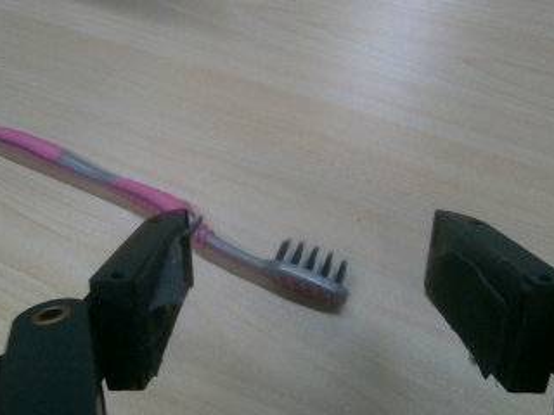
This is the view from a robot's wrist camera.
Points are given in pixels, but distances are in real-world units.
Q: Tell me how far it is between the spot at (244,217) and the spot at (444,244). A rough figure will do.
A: 9 cm
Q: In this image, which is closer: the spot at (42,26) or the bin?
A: Not in view
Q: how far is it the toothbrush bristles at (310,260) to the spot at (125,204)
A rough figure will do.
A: 9 cm
